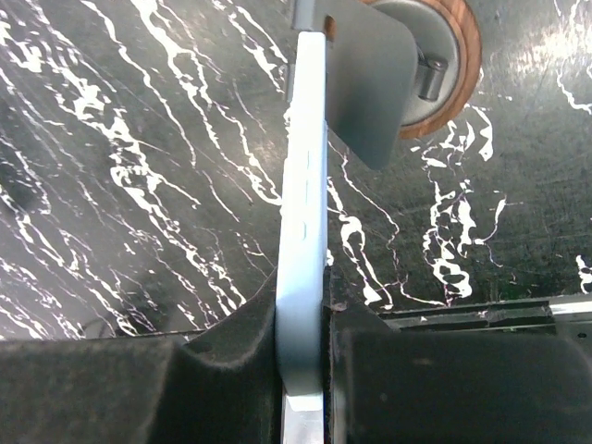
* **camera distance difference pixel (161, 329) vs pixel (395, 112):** 35.0 cm
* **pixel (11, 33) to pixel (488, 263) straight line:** 41.1 cm
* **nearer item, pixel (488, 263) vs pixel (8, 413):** pixel (8, 413)
